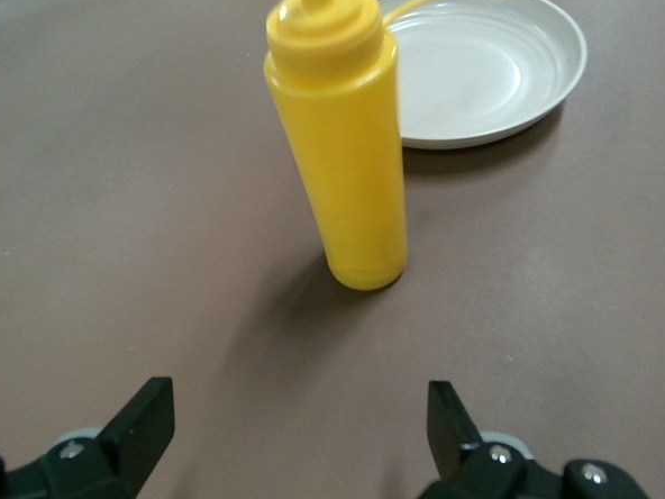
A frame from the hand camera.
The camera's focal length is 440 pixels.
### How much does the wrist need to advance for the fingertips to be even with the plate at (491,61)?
It's 191mm.

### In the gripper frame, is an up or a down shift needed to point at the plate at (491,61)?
Shift up.

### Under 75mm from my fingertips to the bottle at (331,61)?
No

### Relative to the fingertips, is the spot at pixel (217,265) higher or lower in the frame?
The spot at pixel (217,265) is higher in the frame.

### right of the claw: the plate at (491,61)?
Yes

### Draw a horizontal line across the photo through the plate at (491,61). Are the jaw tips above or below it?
The jaw tips appear below the plate at (491,61) in the photo.

